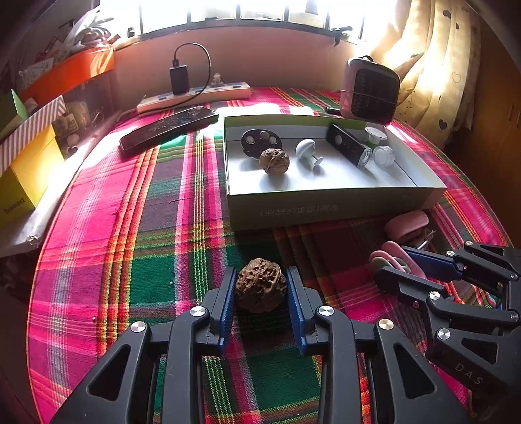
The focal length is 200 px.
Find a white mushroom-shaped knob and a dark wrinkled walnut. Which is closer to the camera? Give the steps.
White mushroom-shaped knob: pixel (306, 149), depth ≈ 19.9 cm
Dark wrinkled walnut: pixel (261, 281), depth ≈ 10.2 cm
Comparison: 10.2 < 19.9
Closer: dark wrinkled walnut
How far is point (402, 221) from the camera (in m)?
0.138
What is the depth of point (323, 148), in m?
0.236
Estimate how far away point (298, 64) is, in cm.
46.3
